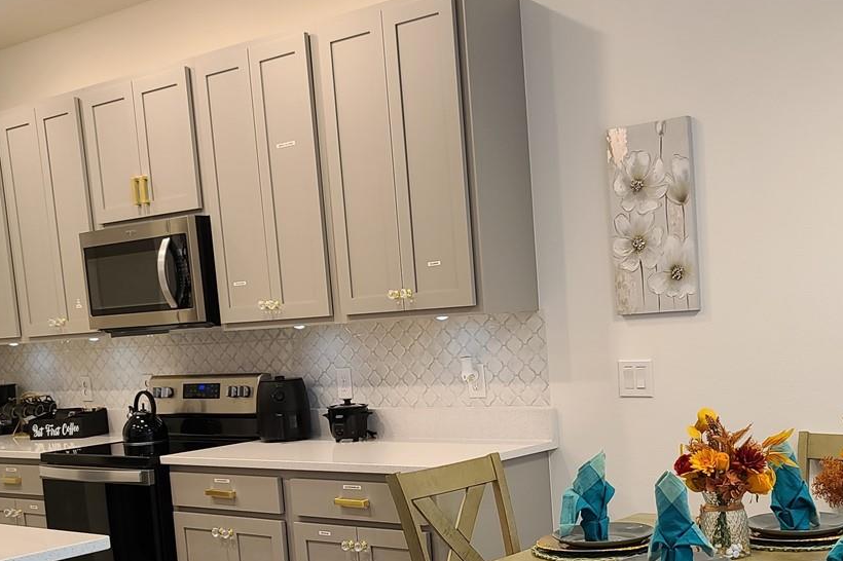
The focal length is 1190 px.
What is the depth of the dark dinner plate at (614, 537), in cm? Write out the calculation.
Endpoints: (558, 543), (652, 529)
Real span ≈ 24.8 cm
Span in pixels = √((652 - 558)² + (543 - 529)²) = 95 px
Depth = focal length × real span / span in pixels = 1190 × 24.8 / 95 = 310.7 cm
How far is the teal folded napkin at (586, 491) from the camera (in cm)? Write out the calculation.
Endpoints: (599, 452), (586, 542)
Real span ≈ 23.3 cm
Span in pixels = √((599 - 586)² + (542 - 452)²) = 91 px
Depth = focal length × real span / span in pixels = 1190 × 23.3 / 91 = 304.7 cm
